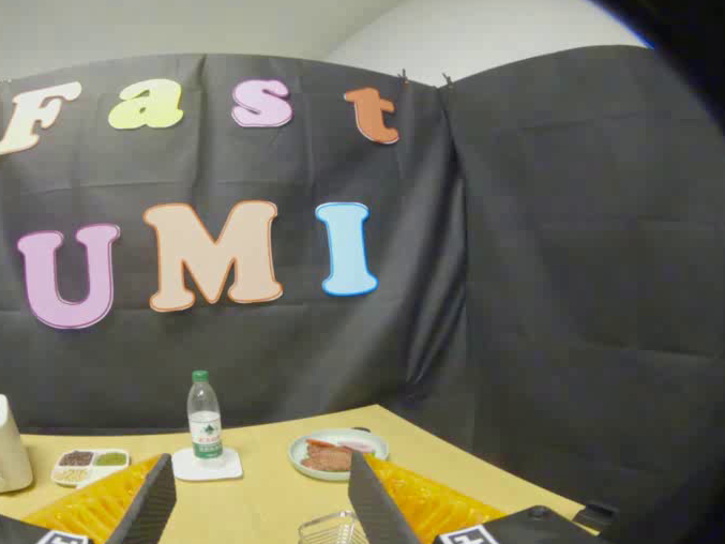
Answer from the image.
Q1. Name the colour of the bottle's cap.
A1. Green

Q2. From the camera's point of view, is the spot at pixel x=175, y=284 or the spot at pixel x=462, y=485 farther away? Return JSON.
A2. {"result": "spot at pixel x=175, y=284"}

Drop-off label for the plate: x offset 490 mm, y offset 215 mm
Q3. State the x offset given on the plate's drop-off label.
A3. 490 mm

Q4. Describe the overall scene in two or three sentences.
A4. A robot or hand-held gripper with two fingers reaches over a yellowish table holding a plastic bottle, a plate of food, a small divided dish and a wire basket. Behind the table hangs a dark cloth backdrop decorated with large colourful letters.

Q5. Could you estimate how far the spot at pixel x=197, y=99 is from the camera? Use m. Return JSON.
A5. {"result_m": 0.801}

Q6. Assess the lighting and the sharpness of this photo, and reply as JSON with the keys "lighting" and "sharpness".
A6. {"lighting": "bright indoor light", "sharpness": "slightly soft"}

